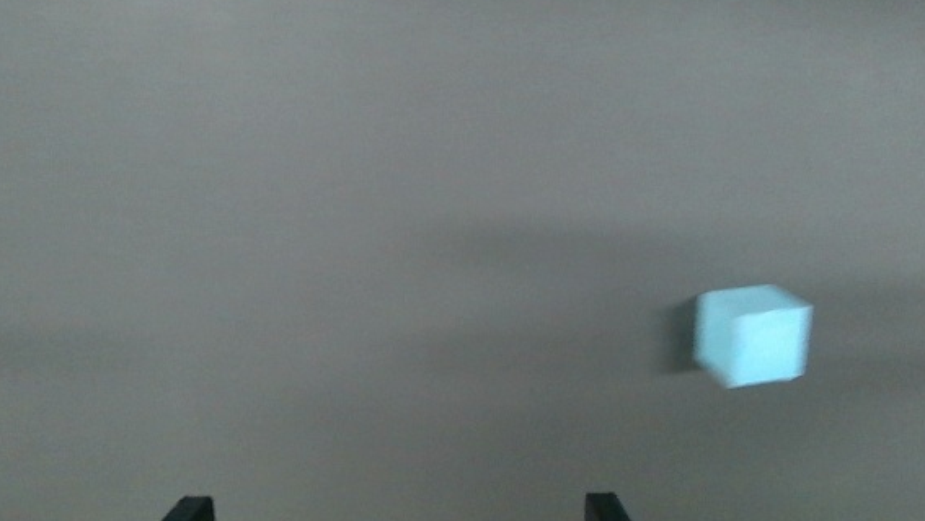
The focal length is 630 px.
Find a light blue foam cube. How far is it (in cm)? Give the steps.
Location: (751, 329)
Endpoints: (695, 335), (808, 335)
Span in pixels = 808 - 695 = 113 px
True span ~ 8.8 cm
Depth = focal length * true span / span in pixels = 630 * 8.8 / 113 = 49.1 cm
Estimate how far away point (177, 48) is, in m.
0.442
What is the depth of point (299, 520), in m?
0.573
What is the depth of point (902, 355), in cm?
57.9
